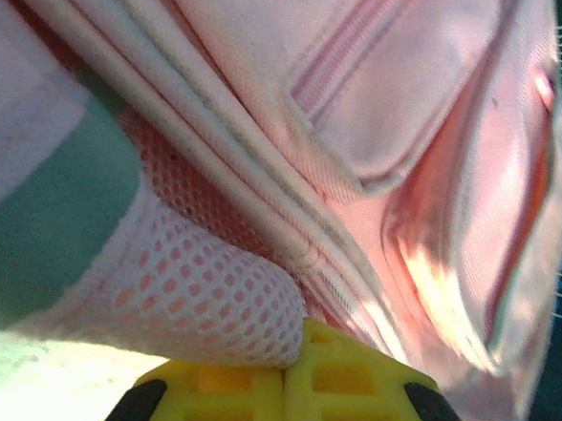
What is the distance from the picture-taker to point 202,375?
66 mm

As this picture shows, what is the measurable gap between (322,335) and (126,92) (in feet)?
0.202

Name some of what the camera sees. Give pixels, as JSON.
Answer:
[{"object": "mesh hem", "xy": [223, 294]}]

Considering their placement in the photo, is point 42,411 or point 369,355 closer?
point 369,355

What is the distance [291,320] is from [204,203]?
3.0 centimetres

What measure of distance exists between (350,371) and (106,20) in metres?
0.072

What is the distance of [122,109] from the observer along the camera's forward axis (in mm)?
64

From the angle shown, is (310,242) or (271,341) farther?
(310,242)

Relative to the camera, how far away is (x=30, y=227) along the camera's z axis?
40 mm

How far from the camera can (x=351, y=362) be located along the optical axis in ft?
0.232

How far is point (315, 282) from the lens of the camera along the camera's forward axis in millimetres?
95

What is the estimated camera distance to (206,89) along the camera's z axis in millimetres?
64

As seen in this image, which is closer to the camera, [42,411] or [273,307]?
[273,307]

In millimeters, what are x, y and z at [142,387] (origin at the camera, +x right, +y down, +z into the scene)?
(-23, 29, 62)

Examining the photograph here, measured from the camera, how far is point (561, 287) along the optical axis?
665mm

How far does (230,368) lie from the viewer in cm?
6.7

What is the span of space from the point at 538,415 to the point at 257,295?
0.775 meters

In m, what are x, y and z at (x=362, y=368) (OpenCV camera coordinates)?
(0.015, 0.029, 0.069)
